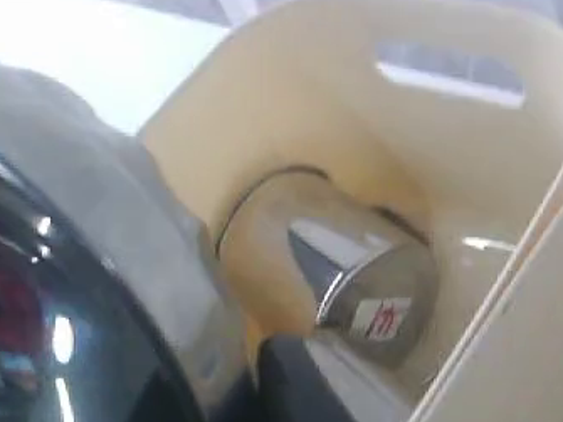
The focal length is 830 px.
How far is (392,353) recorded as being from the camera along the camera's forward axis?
0.394 metres

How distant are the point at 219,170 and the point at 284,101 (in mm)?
47

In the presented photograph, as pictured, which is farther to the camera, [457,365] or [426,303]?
[426,303]

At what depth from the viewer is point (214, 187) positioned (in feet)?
1.327

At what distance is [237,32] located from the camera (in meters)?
0.385

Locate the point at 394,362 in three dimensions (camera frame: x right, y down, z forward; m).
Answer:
(0.052, 0.071, 0.397)

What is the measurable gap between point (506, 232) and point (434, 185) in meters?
0.042

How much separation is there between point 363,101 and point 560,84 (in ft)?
0.328

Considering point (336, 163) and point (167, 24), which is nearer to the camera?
point (336, 163)

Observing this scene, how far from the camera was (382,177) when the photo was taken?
0.420 metres

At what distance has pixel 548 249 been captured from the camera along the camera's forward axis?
0.858 ft

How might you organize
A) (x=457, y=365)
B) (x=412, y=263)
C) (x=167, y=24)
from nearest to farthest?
(x=457, y=365), (x=412, y=263), (x=167, y=24)

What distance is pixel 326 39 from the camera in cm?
38.4

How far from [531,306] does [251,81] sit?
0.185 m

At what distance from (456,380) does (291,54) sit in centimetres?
19.6

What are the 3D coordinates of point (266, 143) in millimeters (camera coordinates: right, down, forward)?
(-8, -34, 416)

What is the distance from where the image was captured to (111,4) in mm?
725

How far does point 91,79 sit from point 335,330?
382 mm

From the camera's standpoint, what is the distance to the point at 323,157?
1.397 feet

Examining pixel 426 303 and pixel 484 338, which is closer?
pixel 484 338

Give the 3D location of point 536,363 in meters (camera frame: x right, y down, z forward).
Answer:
(0.082, 0.049, 0.277)

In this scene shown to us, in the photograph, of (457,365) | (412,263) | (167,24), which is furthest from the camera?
(167,24)

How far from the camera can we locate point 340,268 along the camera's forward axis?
0.360 m
